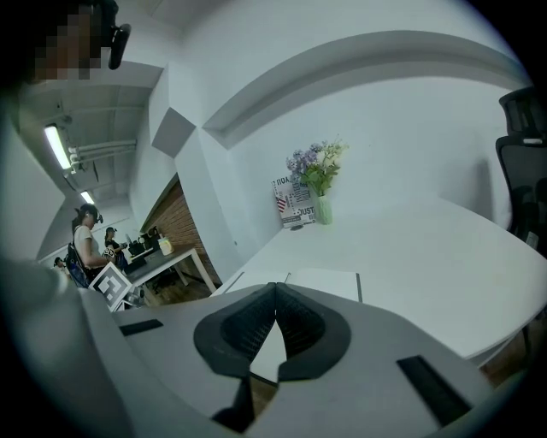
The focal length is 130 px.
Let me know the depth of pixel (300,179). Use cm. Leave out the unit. 49.1
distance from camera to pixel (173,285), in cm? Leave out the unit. 189.2
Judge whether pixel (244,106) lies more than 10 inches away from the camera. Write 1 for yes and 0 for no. 1
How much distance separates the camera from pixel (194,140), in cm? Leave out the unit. 63.3
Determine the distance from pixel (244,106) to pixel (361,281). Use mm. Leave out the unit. 899
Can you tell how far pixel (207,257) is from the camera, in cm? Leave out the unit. 139.8
